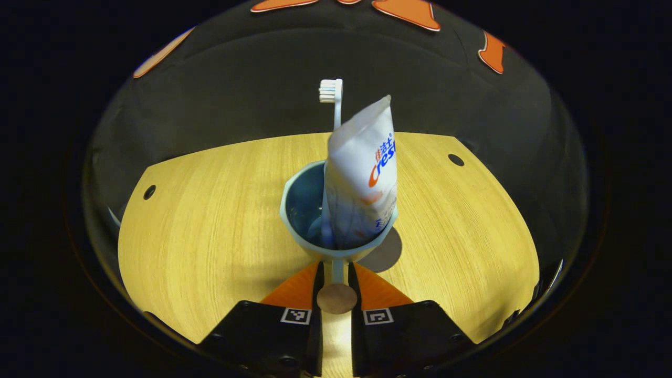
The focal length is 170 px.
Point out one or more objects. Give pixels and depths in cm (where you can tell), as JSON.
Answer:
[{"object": "toothbrush", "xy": [333, 100]}, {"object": "wooden desktop", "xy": [210, 220], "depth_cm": 20.7}, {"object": "cup", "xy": [304, 210]}, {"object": "grey coaster", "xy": [386, 252]}]

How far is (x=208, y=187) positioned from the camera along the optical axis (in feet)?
0.823

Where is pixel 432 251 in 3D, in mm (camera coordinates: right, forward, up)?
(132, 187, -90)

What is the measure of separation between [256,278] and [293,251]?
6.4 cm

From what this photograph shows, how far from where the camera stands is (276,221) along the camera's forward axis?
0.718 ft

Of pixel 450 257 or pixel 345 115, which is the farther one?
pixel 345 115

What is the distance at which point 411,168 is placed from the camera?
0.300 meters

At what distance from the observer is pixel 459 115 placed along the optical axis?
1.186ft

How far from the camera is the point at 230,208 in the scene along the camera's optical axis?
226mm

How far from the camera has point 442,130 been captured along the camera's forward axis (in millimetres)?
418

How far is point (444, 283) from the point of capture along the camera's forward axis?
155 millimetres

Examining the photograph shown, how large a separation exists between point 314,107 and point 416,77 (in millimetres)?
258

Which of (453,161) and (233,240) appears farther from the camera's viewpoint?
(453,161)

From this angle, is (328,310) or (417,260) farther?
(417,260)

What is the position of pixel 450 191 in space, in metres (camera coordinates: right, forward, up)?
(0.214, 0.260, 0.003)

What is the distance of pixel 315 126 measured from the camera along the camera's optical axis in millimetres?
368

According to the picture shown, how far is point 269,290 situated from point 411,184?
0.920 ft

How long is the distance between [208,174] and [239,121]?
0.153 m
